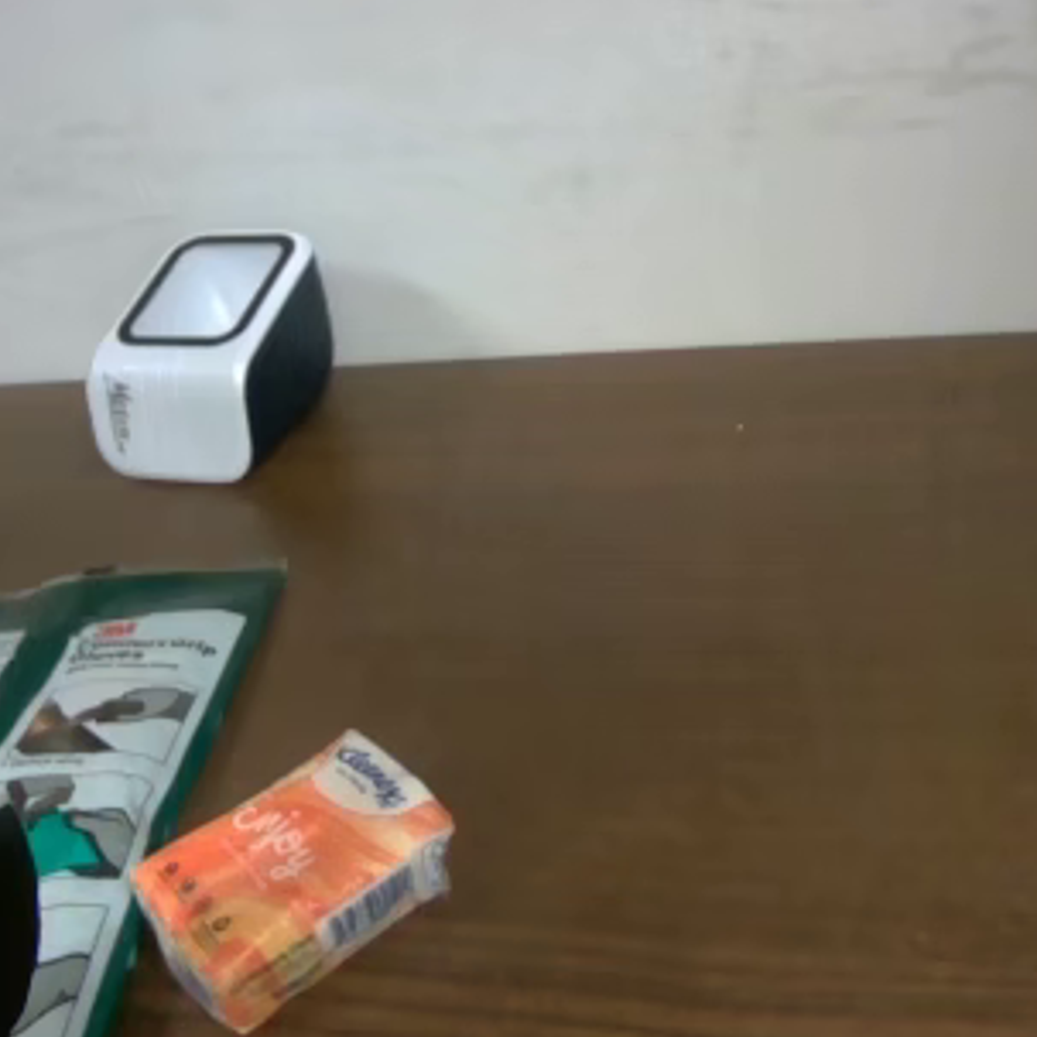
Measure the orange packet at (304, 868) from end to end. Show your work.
Actual span ≈ 7.6 cm
Endpoints: (169, 966), (422, 784)
Span in pixels = √((422 - 169)² + (966 - 784)²) = 312 px
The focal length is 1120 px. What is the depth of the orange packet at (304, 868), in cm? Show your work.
Distance from the camera = focal length × actual span / span in pixels = 1120 × 7.6 / 312 = 27.3 cm
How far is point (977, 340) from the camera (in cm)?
59.3
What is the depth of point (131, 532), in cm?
51.2
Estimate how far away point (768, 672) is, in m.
0.377
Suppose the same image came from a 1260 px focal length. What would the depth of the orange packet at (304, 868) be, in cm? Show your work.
Distance from the camera = focal length × actual span / span in pixels = 1260 × 7.6 / 312 = 30.7 cm
